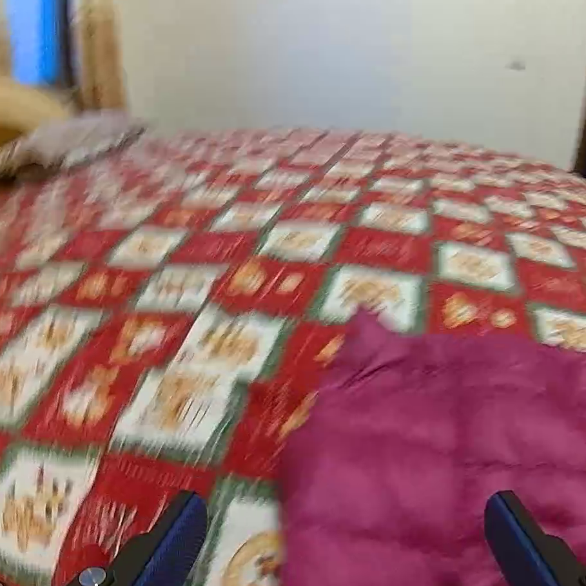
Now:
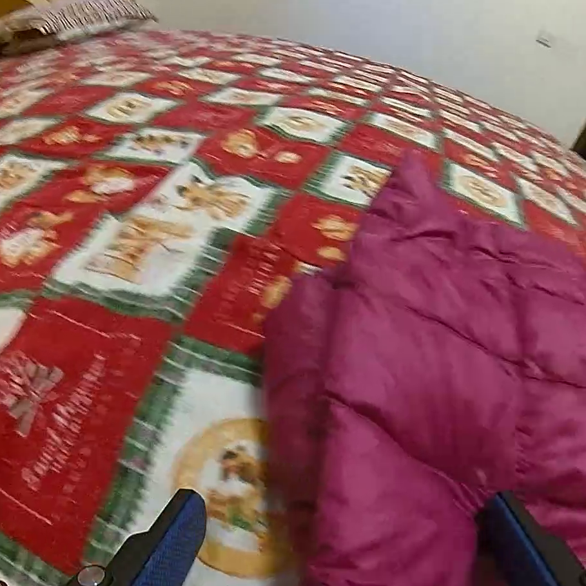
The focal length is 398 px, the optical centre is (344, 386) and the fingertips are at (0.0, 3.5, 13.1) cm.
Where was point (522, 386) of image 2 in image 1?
[460, 473]
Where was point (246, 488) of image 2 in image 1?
[277, 583]
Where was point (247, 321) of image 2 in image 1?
[268, 457]
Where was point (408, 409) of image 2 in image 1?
[357, 512]
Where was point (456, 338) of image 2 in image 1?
[401, 448]
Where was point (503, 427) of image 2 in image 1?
[441, 510]
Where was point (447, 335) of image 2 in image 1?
[394, 448]
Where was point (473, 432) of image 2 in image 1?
[415, 517]
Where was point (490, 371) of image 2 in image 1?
[432, 468]
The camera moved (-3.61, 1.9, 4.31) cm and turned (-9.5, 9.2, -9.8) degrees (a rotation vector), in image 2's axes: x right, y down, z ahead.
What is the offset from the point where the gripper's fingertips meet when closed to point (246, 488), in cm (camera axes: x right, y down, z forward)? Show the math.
In image 1: (277, 583)
Lens distortion: too large to triangulate
Depth by eye ≈ 11.4 cm
Right of the camera ≈ -2.9 cm
Down from the camera ≈ 3.1 cm
From the fingertips = (right, down, depth) - fingertips = (-2.9, 3.1, 11.4) - (0.0, 3.5, 13.1) = (-2.9, -0.4, -1.7) cm
Would the fingertips close on that exact spot? maybe
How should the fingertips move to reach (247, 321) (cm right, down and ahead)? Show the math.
In image 1: (268, 457)
Lens distortion: small
Corrected for the turn = (268, 457) rotated by (9.5, -9.2, 9.8) degrees = (195, 372)
Shift in x = 195 - 247 = -52 px
Pixels from centre = 195 - 344 = -149 px
Depth = (focal length * move right - pixels from centre * move ahead) / shift = (398 * (-3.61) - (-149) * 4.31) / (-52) = (-1436.78 - (-642.19)) / (-52) = -794.59 / (-52) = 15.3 cm
Right of the camera ≈ -3.9 cm
Down from the camera ≈ -2.6 cm
From the fingertips = (right, down, depth) - fingertips = (-3.9, -2.6, 15.3) - (0.0, 3.5, 13.1) = (-3.9, -6.1, 2.2) cm
Would the fingertips close on that exact spot? no
